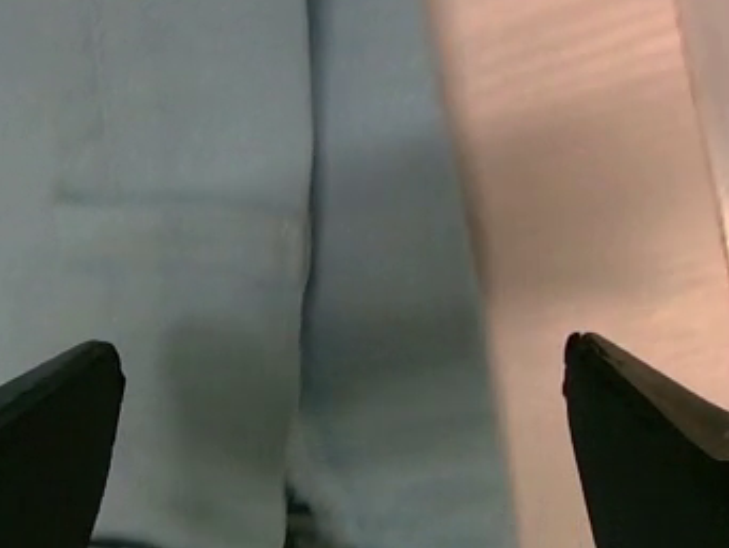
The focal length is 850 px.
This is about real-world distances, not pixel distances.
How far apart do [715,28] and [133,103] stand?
4.90 inches

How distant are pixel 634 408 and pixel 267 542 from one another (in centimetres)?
12.7

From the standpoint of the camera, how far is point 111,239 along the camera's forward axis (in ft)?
0.661

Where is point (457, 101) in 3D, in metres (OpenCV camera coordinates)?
(0.019, -0.036, 0.176)

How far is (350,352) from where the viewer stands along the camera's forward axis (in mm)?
198

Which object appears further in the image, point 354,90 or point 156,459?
point 156,459

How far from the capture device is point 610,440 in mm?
122

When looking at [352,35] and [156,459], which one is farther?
[156,459]

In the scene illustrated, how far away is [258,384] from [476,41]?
9.4 centimetres

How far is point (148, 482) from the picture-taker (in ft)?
0.697

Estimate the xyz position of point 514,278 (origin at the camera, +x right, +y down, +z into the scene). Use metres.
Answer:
(0.033, 0.001, 0.187)

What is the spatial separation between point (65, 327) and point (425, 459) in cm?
9.5

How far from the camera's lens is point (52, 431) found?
0.118 m

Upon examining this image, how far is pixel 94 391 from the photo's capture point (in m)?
0.136

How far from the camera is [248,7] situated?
17.6 centimetres

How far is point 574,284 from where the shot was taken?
185mm

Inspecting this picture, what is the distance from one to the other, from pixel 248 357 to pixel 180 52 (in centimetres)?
7.2

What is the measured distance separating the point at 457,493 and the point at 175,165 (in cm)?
10.3

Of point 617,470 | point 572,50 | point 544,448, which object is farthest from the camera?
point 544,448

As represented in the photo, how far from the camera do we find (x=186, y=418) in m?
0.208

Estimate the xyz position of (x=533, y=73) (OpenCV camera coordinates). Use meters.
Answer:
(0.035, -0.041, 0.171)

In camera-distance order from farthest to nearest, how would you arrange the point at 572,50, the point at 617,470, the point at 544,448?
1. the point at 544,448
2. the point at 572,50
3. the point at 617,470

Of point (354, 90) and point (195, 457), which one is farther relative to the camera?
point (195, 457)
